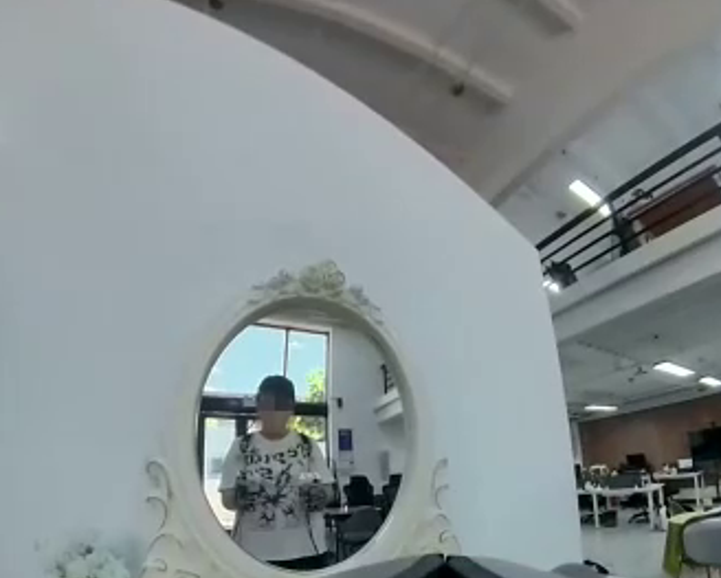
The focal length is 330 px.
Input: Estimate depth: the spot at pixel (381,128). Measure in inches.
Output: roughly 51.5 inches
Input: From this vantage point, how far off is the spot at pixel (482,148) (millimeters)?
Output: roughly 5322 millimeters
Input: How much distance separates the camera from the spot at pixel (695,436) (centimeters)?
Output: roughly 432.1 centimeters
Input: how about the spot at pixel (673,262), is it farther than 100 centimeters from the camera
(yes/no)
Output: yes
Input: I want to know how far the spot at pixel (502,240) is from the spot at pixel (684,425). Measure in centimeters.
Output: roughly 759.8 centimeters
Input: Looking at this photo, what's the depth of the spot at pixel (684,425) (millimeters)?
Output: roughly 4558 millimeters
